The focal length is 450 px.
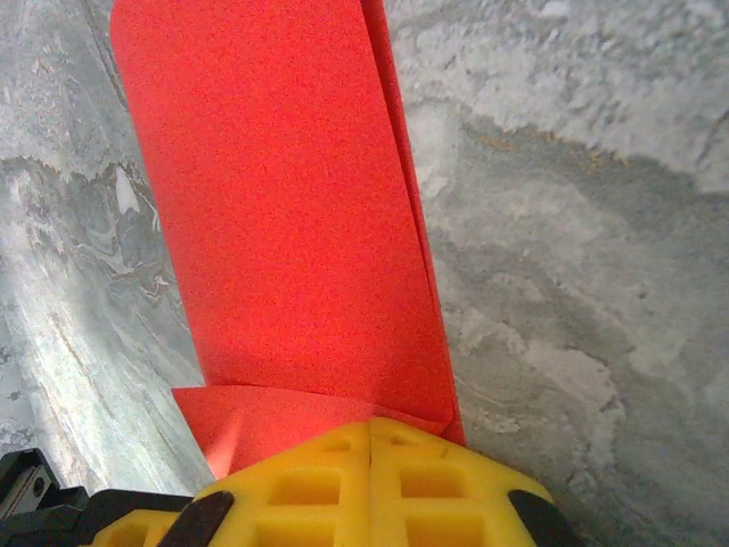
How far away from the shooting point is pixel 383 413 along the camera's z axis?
0.301ft

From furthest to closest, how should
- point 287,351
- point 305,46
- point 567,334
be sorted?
point 287,351 > point 305,46 > point 567,334

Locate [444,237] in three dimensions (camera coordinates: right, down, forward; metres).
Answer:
(0.013, -0.006, 0.072)

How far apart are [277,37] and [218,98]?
28 mm

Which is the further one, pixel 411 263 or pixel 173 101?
pixel 173 101

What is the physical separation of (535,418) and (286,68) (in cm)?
7.8

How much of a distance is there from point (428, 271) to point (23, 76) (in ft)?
0.883

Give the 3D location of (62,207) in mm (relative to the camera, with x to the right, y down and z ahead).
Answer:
(-164, -36, 238)

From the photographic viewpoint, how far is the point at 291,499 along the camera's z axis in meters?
0.072

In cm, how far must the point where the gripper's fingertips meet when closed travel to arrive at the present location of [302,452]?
2.2

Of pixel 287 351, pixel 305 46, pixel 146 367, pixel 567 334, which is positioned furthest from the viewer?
pixel 146 367

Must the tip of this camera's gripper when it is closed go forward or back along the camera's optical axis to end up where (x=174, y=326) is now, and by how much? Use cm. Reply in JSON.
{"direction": "forward", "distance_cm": 7.0}

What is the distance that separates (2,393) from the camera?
1.879ft

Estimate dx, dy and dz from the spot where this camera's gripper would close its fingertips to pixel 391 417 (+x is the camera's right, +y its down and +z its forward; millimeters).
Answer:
(4, -6, -3)

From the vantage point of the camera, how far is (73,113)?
0.189 metres

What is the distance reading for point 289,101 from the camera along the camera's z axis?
9.0 centimetres

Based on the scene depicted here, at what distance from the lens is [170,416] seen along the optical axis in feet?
0.628

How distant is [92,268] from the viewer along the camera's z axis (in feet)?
0.730

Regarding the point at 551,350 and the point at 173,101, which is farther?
the point at 173,101

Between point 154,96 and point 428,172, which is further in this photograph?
point 154,96

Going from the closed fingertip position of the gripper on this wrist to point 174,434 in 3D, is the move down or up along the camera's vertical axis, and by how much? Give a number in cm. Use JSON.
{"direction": "down", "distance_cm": 3.4}

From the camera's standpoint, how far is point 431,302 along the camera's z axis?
77 mm

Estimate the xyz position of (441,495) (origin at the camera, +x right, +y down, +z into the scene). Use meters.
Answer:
(0.012, 0.036, 0.072)

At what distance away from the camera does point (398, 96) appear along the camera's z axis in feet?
0.236

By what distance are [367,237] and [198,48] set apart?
0.223ft

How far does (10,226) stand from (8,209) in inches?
0.86

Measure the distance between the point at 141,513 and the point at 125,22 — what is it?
14.9 cm
